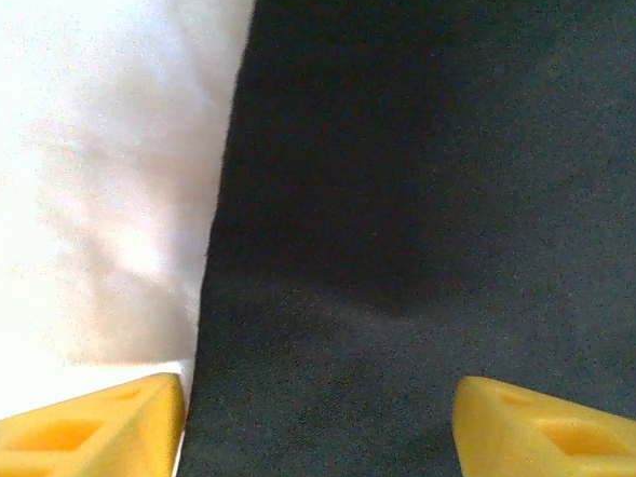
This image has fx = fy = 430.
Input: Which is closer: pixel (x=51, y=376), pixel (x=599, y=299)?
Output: Pixel (x=51, y=376).
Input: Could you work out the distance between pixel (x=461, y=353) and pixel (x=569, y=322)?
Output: About 0.037 meters.
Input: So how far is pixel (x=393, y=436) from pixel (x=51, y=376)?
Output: About 0.092 meters.
